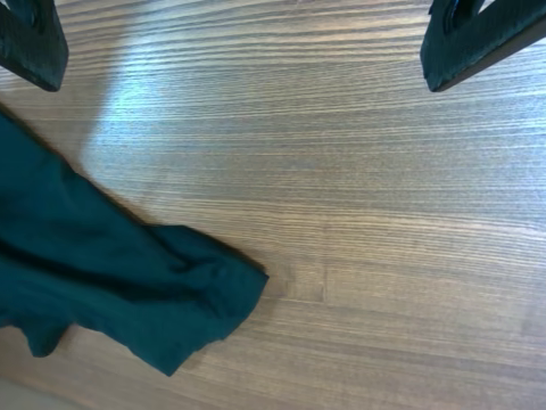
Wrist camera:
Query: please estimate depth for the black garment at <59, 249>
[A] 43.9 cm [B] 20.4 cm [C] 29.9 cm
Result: [A] 43.9 cm
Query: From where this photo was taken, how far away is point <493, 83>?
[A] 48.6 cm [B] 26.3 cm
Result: [B] 26.3 cm
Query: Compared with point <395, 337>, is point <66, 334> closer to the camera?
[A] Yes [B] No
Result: [B] No
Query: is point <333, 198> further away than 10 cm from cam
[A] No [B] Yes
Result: [B] Yes
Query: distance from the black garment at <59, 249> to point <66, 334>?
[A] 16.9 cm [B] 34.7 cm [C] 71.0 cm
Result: [A] 16.9 cm
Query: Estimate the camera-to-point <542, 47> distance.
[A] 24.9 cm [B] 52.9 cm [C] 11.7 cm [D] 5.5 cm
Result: [A] 24.9 cm
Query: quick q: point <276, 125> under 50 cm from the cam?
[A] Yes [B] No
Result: [A] Yes
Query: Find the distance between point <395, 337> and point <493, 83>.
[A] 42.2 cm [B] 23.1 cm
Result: [B] 23.1 cm
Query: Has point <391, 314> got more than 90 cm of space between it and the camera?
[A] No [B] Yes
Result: [A] No
